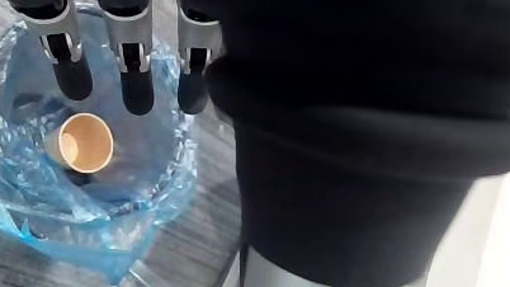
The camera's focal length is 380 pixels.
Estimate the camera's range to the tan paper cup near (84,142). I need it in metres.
0.550 m

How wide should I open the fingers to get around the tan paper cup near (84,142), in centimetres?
7.6 cm

